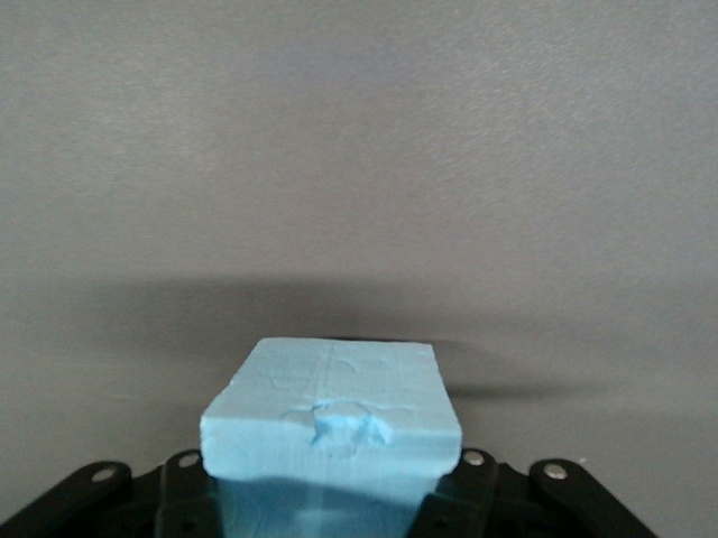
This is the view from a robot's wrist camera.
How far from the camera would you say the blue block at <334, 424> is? Around 10 centimetres.
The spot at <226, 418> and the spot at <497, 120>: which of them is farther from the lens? The spot at <497, 120>.
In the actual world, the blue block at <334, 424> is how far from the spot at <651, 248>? Around 14 centimetres.
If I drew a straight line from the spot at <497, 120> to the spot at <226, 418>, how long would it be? Around 14 centimetres.
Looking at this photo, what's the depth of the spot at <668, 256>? Around 16 centimetres.
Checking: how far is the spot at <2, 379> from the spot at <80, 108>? Around 13 centimetres.
